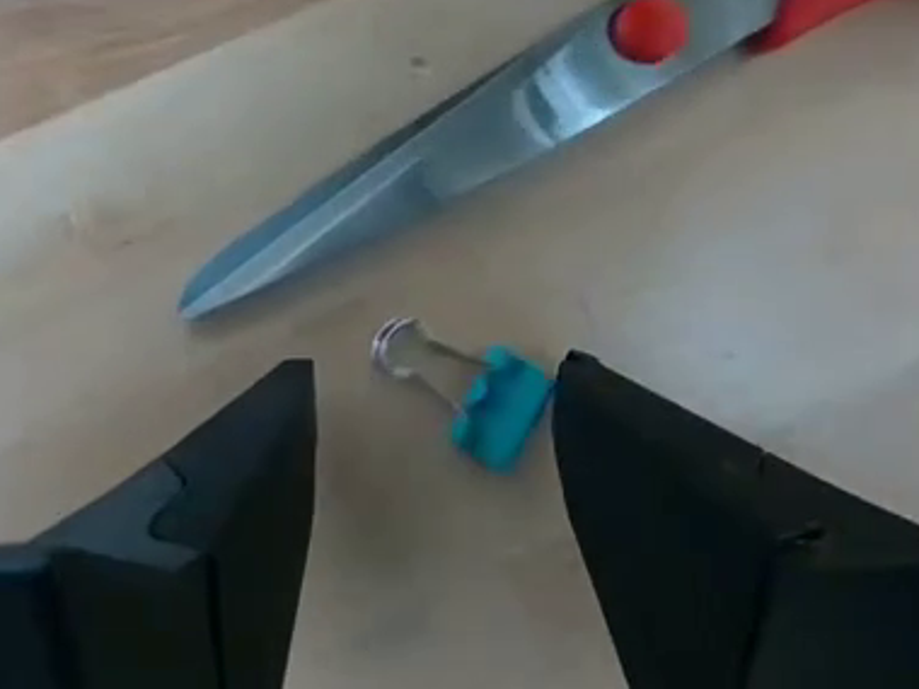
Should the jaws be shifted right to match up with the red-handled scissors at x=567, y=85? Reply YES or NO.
YES
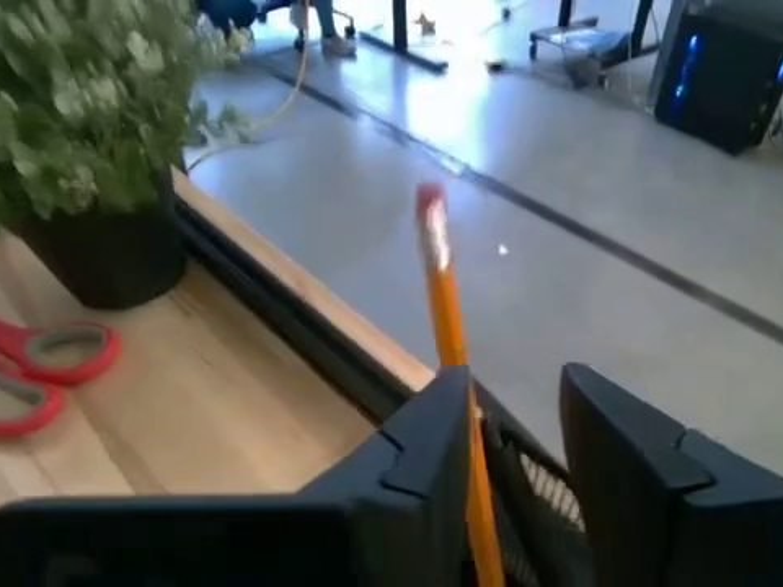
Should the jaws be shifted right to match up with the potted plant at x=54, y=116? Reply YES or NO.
NO
